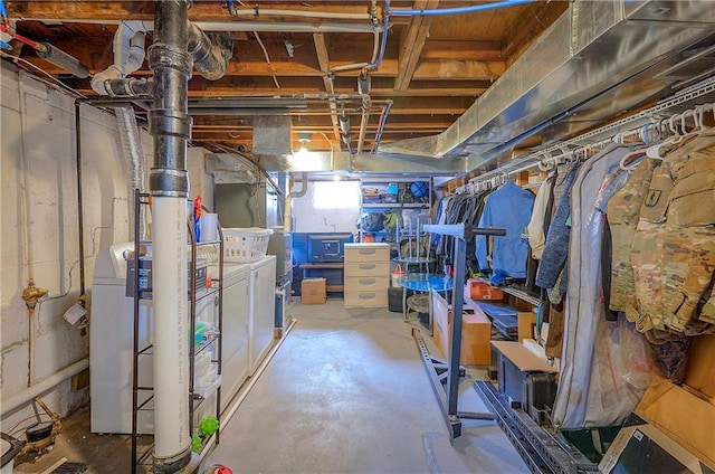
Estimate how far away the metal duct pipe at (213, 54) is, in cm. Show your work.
Edges: (189, 22), (219, 79)
Physical span ≈ 32.3 cm
Span in the image = √((219 - 189)² + (79 - 22)²) = 64 px
Focal length ≈ 330 px
Depth = focal length × physical span / span in the image = 330 × 32.3 / 64 = 166.5 cm
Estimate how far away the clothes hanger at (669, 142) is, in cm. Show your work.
Edges: (673, 117), (655, 159)
Physical span ≈ 18.7 cm
Span in the image = √((673 - 655)² + (159 - 117)²) = 46 px
Depth = focal length × physical span / span in the image = 330 × 18.7 / 46 = 134.2 cm
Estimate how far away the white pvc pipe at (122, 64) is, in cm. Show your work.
Edges: (142, 20), (104, 95)
Physical span ≈ 42.2 cm
Span in the image = √((142 - 104)² + (95 - 20)²) = 84 px
Depth = focal length × physical span / span in the image = 330 × 42.2 / 84 = 165.8 cm
